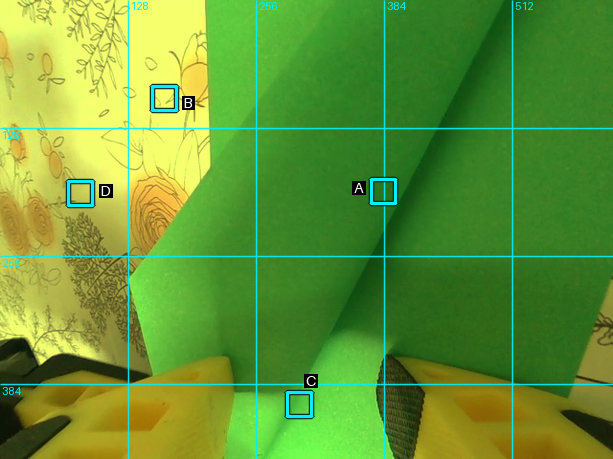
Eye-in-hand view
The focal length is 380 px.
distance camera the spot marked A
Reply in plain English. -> It's roughly 0.073 m from the lens.
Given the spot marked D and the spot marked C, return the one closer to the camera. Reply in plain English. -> The nearer one is the spot marked C.
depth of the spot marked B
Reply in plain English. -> It's roughly 0.115 m from the lens.
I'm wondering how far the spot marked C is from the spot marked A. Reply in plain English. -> roughly 0.075 m
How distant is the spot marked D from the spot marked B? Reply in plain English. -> It comes to 0.075 m.
